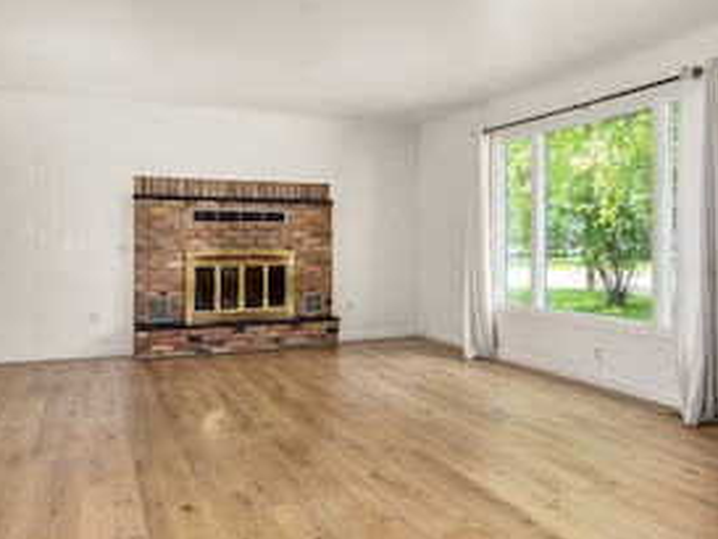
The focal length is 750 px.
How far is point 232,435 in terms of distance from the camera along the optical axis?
4.73 meters

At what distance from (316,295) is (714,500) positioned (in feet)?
19.9

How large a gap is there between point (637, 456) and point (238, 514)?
199cm

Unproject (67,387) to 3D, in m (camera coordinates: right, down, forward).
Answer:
(-2.15, 0.90, 6.54)

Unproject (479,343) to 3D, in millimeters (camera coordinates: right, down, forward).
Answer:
(1223, 724, 7384)

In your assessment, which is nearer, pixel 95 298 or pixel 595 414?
pixel 595 414

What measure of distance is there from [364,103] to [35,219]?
10.7 ft

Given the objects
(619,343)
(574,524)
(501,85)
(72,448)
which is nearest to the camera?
(574,524)

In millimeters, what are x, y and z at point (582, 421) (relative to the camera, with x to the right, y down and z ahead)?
(1417, 965, 4600)

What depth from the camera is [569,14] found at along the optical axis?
4444 mm

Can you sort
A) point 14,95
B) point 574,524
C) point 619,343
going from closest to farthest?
point 574,524 < point 619,343 < point 14,95

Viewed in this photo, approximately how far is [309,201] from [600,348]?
407 cm

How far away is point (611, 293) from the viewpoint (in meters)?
5.75

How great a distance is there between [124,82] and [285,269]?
249 cm

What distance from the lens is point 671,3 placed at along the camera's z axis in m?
4.13

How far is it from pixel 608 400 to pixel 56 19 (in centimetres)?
442

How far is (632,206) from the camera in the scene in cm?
544

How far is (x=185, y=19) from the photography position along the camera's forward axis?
5080mm

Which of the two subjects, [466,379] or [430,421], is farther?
[466,379]

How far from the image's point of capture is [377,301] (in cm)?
908

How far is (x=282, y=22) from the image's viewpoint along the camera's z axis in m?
5.03

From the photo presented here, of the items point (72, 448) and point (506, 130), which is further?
point (506, 130)

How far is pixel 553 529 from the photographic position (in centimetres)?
290
